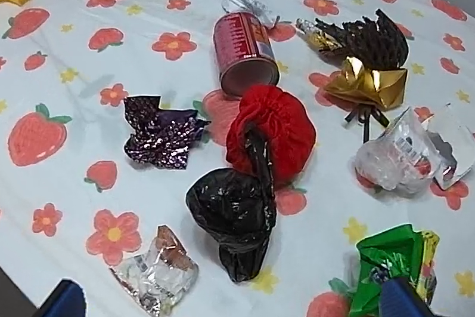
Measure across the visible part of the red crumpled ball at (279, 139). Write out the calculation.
Physical size ~ 7.9 cm
Edges: (234, 117), (311, 155)
Size in the image = sqrt((311 - 234)**2 + (155 - 117)**2) = 86 px
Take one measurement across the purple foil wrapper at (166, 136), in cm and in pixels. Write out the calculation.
Physical size ~ 6.9 cm
Edges: (128, 123), (193, 145)
Size in the image = sqrt((193 - 128)**2 + (145 - 123)**2) = 69 px
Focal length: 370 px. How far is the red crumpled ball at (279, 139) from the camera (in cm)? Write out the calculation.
Distance from the camera = focal length * physical size / size in the image = 370 * 7.9 / 86 = 34.0 cm
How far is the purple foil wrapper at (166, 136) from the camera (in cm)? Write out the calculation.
Distance from the camera = focal length * physical size / size in the image = 370 * 6.9 / 69 = 37.0 cm
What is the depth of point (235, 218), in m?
0.262
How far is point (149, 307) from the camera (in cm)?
28.6
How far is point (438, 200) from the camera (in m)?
0.361
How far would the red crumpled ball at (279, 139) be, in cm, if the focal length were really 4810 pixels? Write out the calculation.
Distance from the camera = focal length * physical size / size in the image = 4810 * 7.9 / 86 = 441.8 cm
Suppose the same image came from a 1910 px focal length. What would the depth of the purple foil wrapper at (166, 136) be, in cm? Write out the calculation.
Distance from the camera = focal length * physical size / size in the image = 1910 * 6.9 / 69 = 191.0 cm
